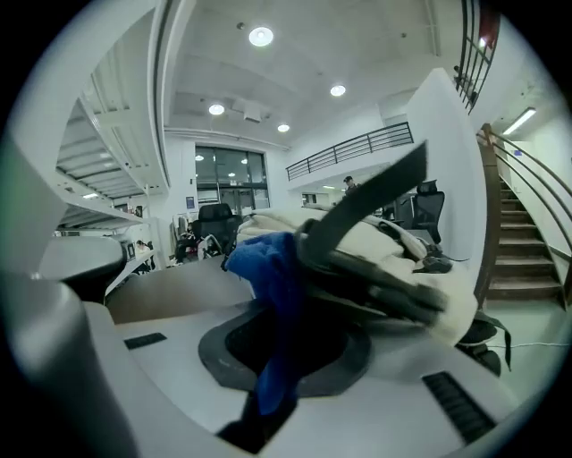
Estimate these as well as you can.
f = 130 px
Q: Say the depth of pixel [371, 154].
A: Depth: 3976 mm.
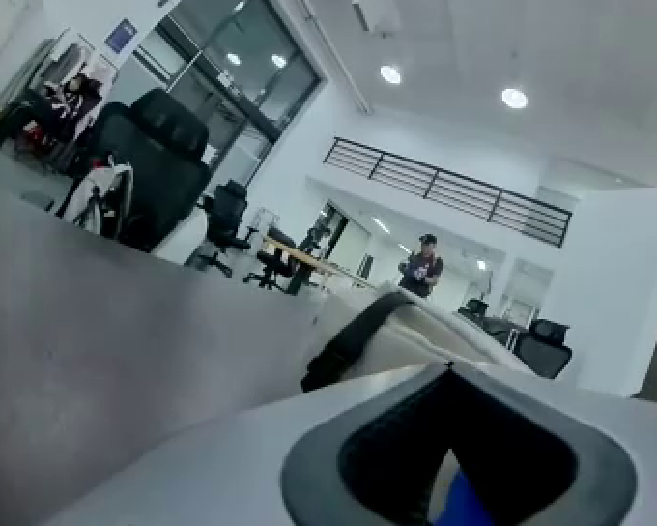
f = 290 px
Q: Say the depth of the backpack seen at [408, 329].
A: Depth: 263 mm.
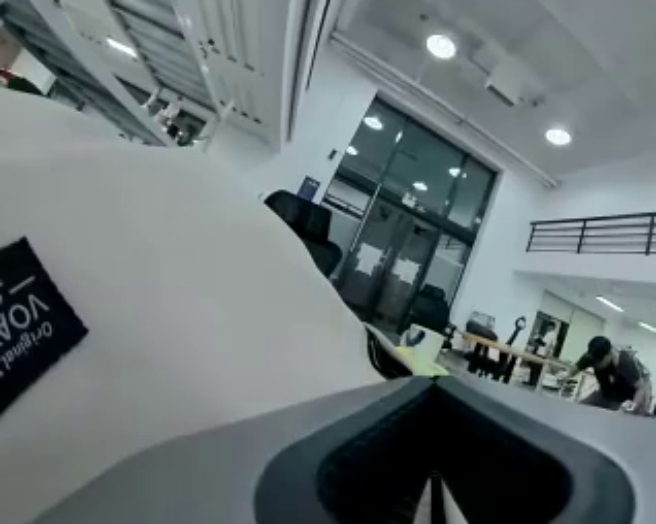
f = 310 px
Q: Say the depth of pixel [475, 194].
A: Depth: 6079 mm.
